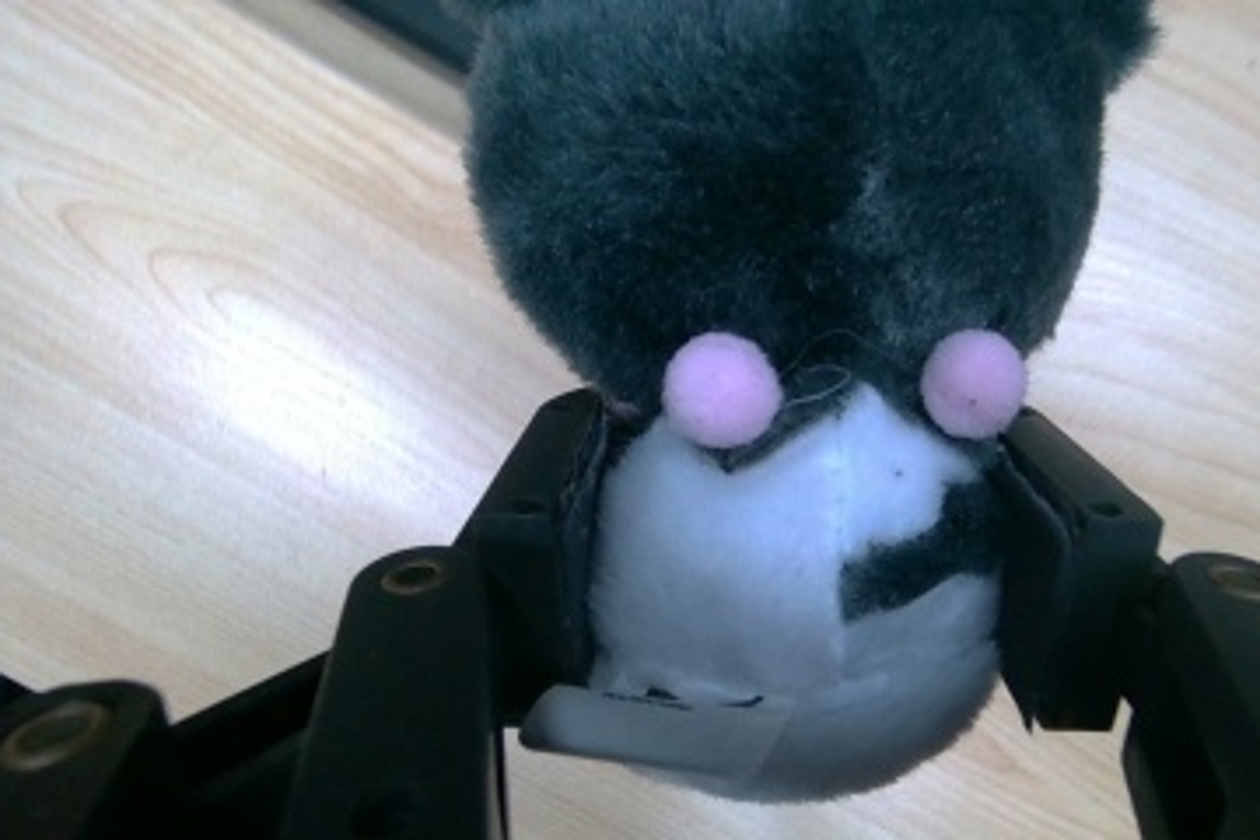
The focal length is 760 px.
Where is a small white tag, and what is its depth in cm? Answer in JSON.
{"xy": [610, 726], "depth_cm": 7.4}
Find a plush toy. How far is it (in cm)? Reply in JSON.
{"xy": [785, 176], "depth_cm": 7.0}
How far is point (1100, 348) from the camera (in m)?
0.24
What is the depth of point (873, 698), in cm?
7.5
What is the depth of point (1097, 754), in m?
0.24
